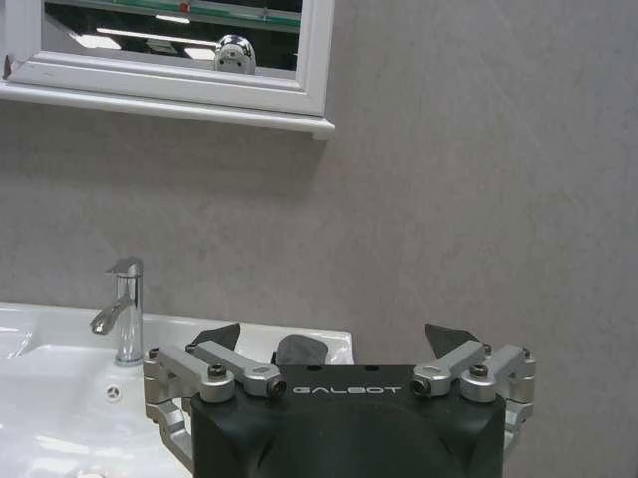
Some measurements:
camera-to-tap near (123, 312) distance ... 669 mm.
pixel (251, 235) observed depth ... 745 mm.
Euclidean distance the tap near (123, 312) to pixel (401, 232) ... 526 mm.
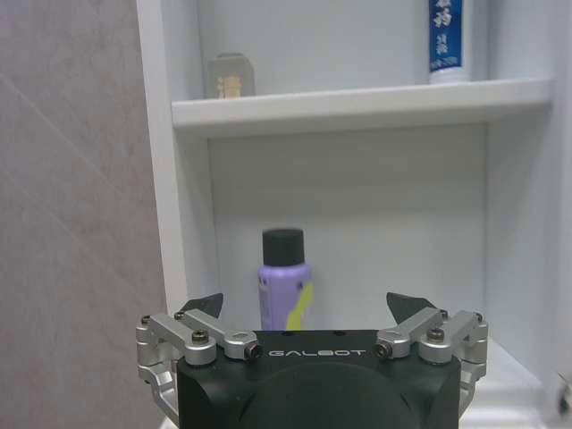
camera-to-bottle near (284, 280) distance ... 272 mm.
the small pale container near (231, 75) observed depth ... 275 mm.
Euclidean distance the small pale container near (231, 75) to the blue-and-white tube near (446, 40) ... 177 mm.
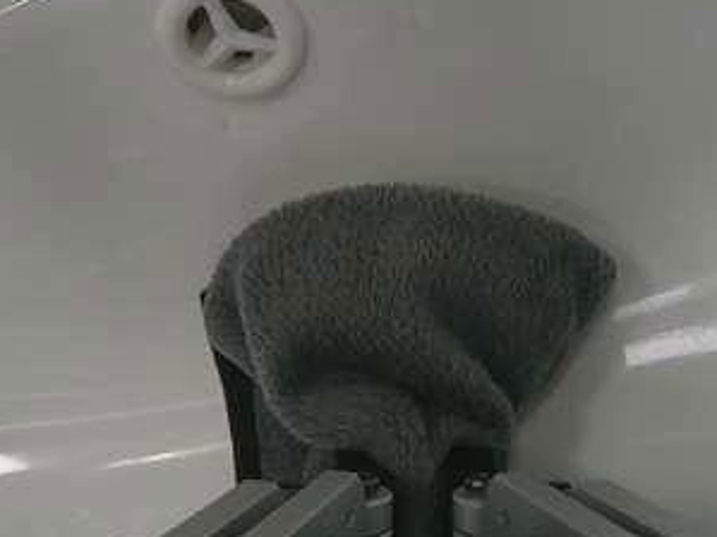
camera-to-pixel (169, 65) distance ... 192 mm.
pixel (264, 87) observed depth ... 188 mm.
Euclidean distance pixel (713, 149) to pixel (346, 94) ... 73 mm.
